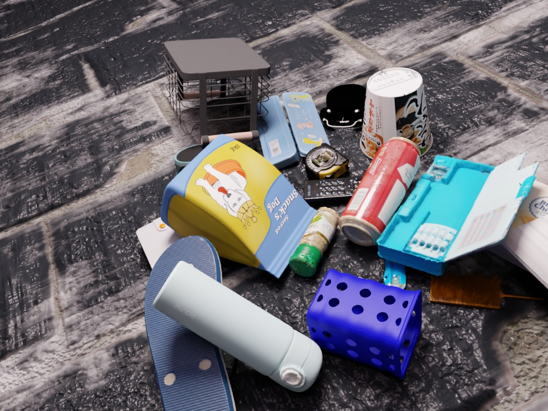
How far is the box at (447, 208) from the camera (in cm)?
72.4
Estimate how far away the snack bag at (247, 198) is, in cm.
80.1
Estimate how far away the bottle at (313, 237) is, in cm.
77.0
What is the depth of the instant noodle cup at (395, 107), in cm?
88.1
